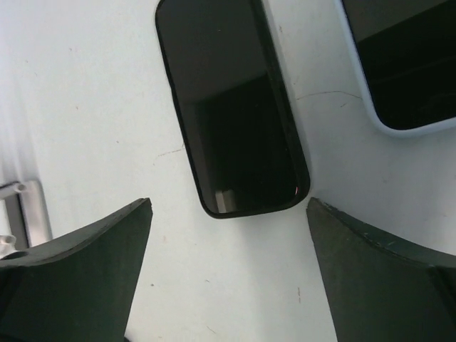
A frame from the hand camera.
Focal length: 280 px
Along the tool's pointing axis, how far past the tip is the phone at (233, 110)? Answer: About 5.2 centimetres, forward only.
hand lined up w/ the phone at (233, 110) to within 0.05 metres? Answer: Yep
